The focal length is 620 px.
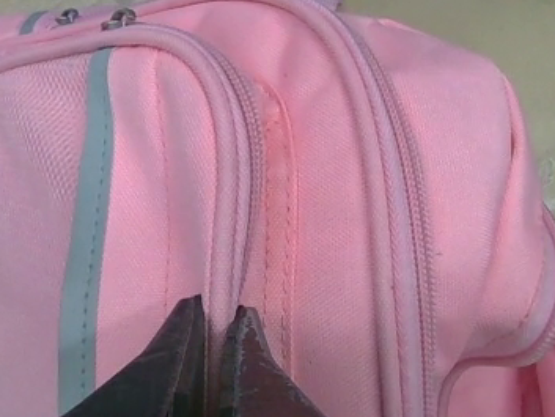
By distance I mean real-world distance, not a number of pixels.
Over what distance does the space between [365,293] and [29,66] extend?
4.28 inches

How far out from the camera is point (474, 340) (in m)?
0.17

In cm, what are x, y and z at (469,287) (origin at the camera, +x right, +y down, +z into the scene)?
(5.0, 2.1, 16.3)

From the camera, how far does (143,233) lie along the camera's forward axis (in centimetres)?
15.3

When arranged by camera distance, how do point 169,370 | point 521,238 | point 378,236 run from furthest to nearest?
1. point 521,238
2. point 378,236
3. point 169,370

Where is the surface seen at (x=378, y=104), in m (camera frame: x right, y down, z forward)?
(0.025, -0.026, 0.158)

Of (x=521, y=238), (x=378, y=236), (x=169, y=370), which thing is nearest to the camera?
(x=169, y=370)

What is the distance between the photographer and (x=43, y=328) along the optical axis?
158 mm

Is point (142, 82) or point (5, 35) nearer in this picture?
point (142, 82)

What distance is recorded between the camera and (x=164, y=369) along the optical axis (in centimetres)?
9.8

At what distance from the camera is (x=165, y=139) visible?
0.509 ft

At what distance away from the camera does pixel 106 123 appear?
15.7 cm

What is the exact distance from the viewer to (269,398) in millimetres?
89

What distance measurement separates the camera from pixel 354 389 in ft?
0.48

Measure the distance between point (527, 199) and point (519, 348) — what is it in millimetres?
42

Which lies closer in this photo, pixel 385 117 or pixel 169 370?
pixel 169 370

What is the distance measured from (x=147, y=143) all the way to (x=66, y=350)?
0.06 m

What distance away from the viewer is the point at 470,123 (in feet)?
0.56

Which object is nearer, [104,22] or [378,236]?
[378,236]

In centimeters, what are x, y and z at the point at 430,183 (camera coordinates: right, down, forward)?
(4.0, -0.7, 16.4)

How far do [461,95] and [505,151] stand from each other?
0.066ft

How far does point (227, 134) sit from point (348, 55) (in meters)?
0.04
